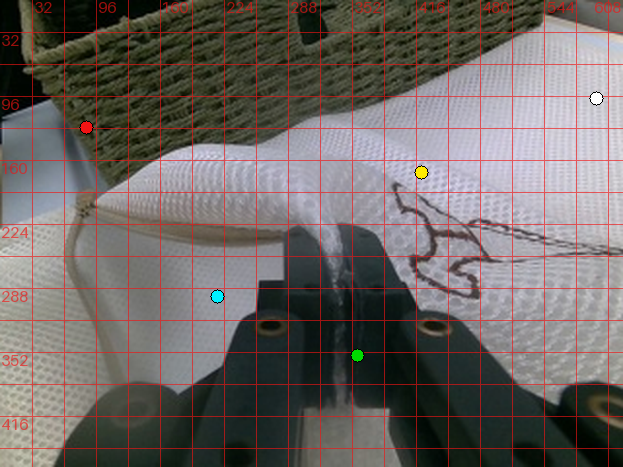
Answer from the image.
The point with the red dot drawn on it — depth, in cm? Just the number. 23.5
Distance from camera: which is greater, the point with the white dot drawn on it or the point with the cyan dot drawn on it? point with the white dot drawn on it
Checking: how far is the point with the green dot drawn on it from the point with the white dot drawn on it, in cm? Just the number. 29.9
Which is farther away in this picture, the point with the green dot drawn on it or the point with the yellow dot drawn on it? point with the yellow dot drawn on it
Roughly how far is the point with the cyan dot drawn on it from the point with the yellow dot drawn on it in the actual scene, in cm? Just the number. 13.8
